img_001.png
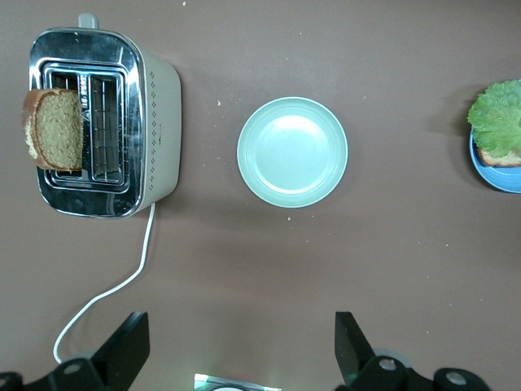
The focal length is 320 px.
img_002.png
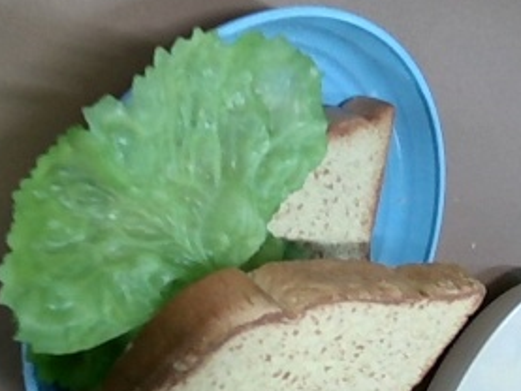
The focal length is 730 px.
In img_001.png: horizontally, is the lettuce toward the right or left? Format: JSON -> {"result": "right"}
